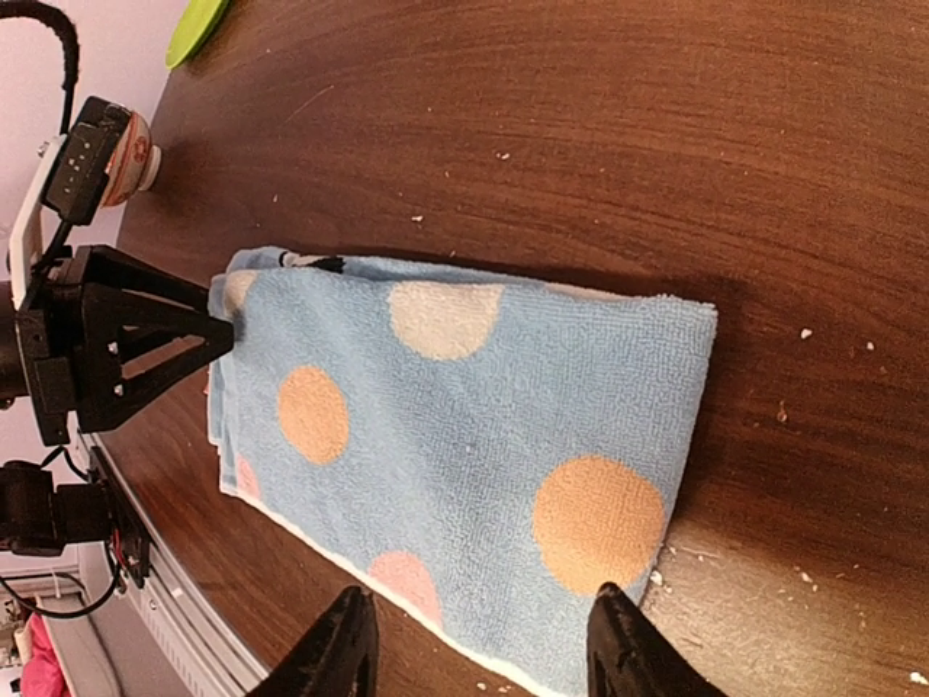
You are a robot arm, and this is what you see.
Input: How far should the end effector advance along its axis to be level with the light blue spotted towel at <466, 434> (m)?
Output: 0.076 m along the approach axis.
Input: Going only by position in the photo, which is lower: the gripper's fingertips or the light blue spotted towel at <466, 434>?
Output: In the photo, the gripper's fingertips appear lower than the light blue spotted towel at <466, 434>.
